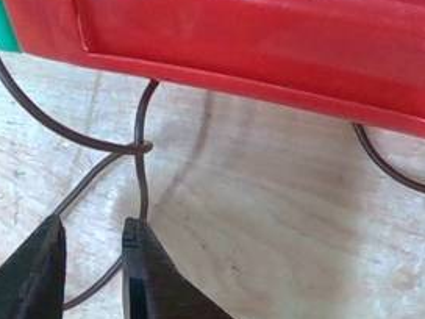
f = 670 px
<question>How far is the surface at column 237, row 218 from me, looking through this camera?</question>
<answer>I'd estimate 0.163 m.</answer>
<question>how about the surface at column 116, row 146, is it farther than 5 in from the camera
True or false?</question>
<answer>true</answer>
